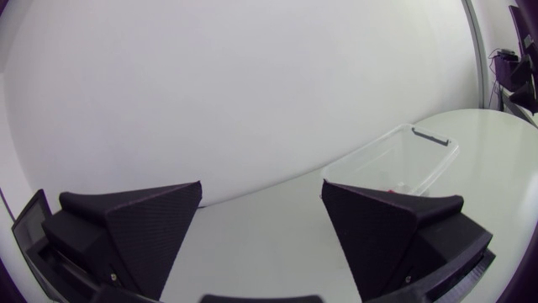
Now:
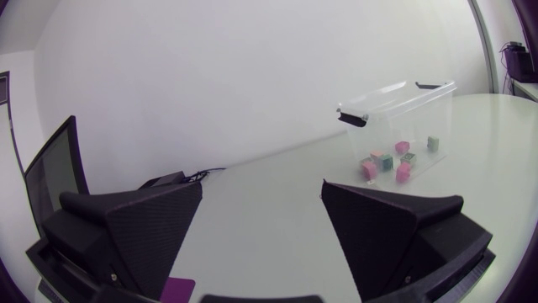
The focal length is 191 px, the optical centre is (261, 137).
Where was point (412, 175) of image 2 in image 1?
hidden
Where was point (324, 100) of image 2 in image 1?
[305, 133]
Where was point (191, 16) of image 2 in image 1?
[148, 40]
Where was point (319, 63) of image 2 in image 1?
[300, 92]
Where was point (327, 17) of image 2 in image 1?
[309, 35]
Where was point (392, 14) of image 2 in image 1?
[383, 27]
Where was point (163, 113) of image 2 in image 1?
[131, 153]
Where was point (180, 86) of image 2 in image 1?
[145, 124]
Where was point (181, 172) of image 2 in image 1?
hidden
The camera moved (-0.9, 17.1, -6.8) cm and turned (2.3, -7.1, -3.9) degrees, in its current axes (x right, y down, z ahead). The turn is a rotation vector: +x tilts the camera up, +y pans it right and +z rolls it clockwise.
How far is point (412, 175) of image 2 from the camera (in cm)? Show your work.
In image 1: hidden, so can't triangulate
Depth ≈ 31.9 cm
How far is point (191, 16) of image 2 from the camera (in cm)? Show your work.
In image 1: (148, 40)
Lens distortion: too large to triangulate
Depth ≈ 65.9 cm
